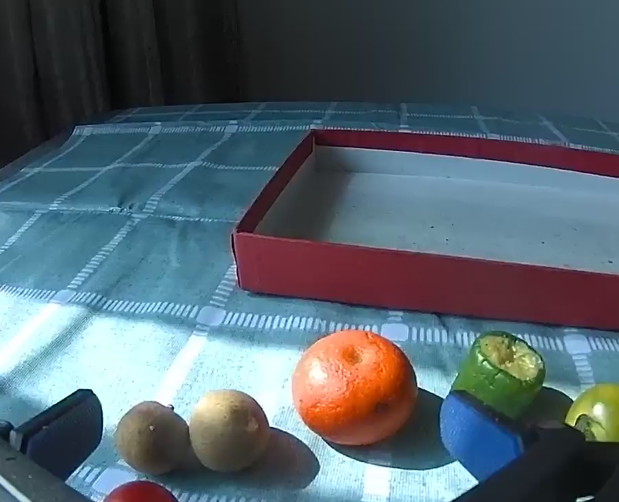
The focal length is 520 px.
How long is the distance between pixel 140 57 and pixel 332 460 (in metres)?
0.968

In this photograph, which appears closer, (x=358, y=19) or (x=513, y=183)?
(x=513, y=183)

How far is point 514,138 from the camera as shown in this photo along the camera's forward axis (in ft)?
1.658

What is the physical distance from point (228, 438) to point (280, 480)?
0.025 meters

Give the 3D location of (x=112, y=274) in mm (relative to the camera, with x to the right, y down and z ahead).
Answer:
(-114, 13, 284)

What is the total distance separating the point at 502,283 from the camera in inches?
8.84

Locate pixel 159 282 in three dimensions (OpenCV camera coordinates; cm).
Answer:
(-8.3, 1.7, 27.5)

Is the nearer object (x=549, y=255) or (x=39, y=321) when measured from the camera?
(x=39, y=321)

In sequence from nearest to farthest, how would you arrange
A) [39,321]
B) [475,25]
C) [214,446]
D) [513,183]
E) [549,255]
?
1. [214,446]
2. [39,321]
3. [549,255]
4. [513,183]
5. [475,25]

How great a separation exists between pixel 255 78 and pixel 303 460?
50.37 inches

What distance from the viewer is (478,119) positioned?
1.859 ft

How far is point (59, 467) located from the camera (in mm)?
100

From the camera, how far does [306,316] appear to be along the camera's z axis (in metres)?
0.247

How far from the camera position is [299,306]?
0.255 metres

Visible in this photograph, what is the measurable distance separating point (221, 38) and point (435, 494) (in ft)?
4.255

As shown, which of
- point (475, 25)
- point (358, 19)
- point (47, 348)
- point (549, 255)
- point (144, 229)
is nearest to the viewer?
point (47, 348)

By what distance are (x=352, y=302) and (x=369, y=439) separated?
9.1 centimetres

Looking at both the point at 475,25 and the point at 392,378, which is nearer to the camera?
the point at 392,378

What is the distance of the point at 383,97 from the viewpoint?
1.223 m

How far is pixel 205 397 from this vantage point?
16.6 cm

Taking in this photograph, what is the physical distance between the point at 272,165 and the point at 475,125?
0.255m

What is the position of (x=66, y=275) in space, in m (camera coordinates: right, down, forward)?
(-0.145, 0.014, 0.284)

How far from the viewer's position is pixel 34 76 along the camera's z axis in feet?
2.528
